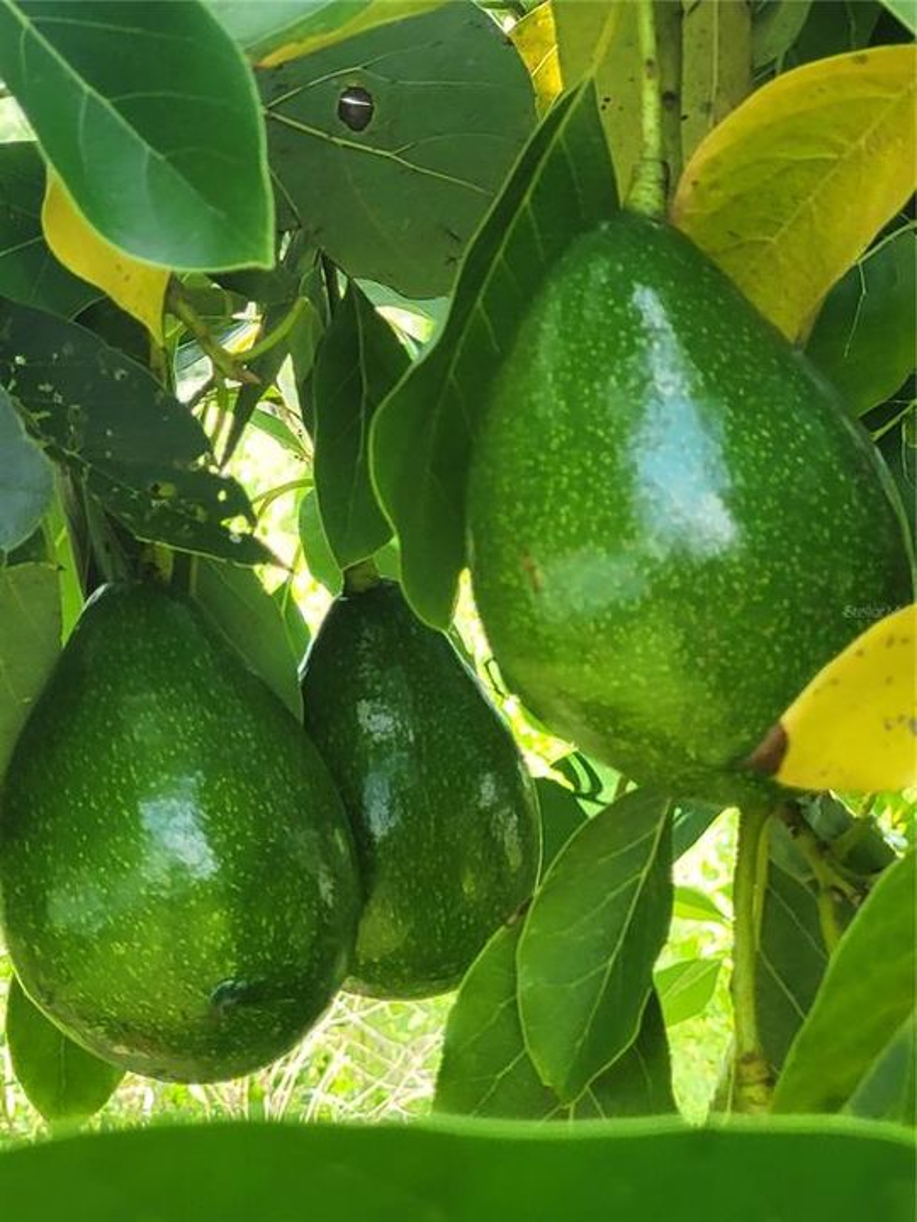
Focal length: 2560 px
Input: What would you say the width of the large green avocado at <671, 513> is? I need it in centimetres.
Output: 10.1 cm
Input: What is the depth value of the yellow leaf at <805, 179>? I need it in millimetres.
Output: 659 mm
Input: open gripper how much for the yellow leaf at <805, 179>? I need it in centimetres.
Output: 4.8 cm
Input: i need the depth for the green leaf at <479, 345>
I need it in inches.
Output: 26.2 in
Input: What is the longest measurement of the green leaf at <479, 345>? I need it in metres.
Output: 0.140 m
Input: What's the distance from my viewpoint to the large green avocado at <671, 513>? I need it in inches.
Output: 24.0 in
